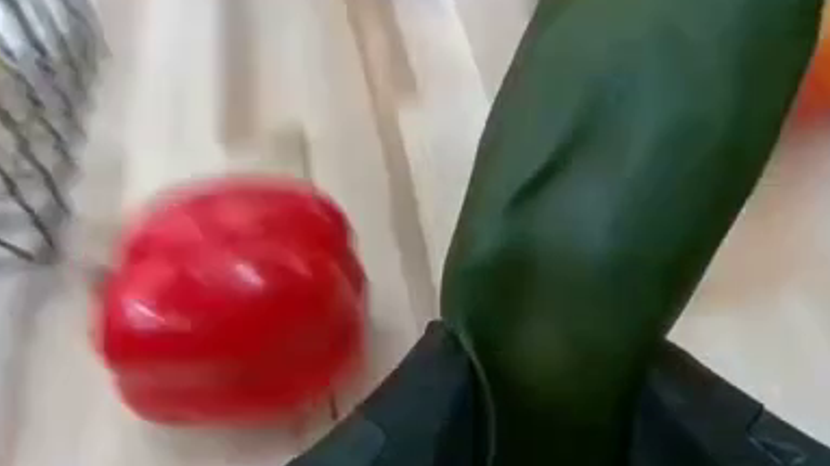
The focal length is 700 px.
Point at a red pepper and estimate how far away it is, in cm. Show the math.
Position in the image: (235, 287)
Opposite edges: (102, 300), (362, 300)
Apparent size = 362 − 102 = 260 px
Physical size ≈ 7.7 cm
Distance from the camera = focal length × physical size / apparent size = 700 × 7.7 / 260 = 20.7 cm
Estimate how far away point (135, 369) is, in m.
0.206
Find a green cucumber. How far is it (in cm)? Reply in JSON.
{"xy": [653, 79], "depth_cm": 8.2}
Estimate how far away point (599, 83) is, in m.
0.085
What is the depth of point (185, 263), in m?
0.209
